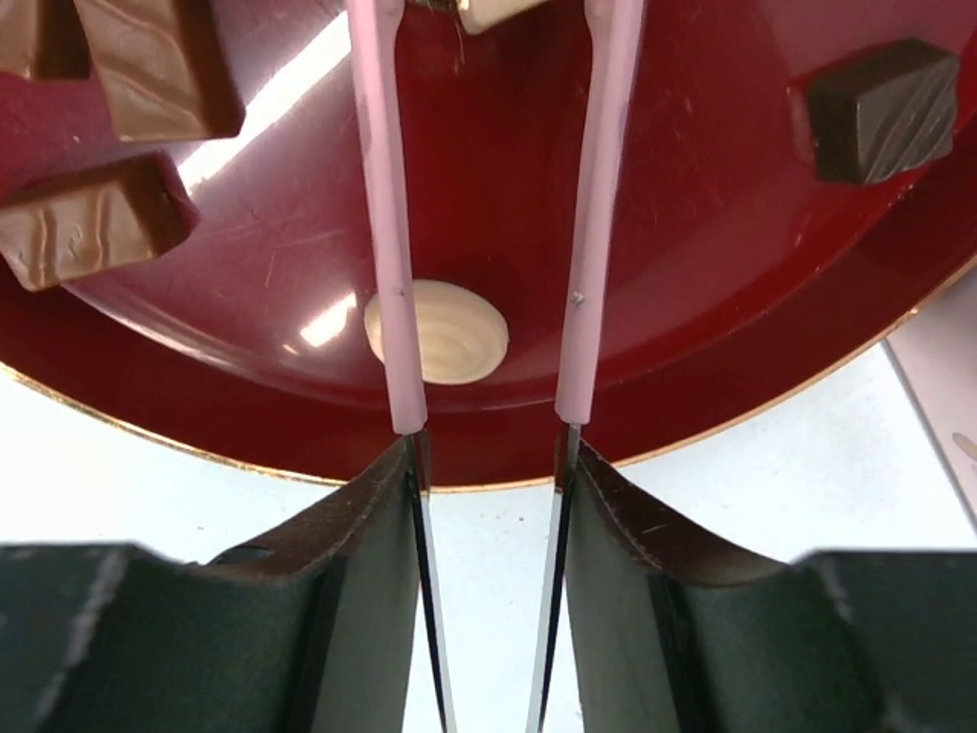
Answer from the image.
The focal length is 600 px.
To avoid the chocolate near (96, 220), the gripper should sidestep right.
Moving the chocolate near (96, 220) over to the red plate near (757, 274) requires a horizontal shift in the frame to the right.
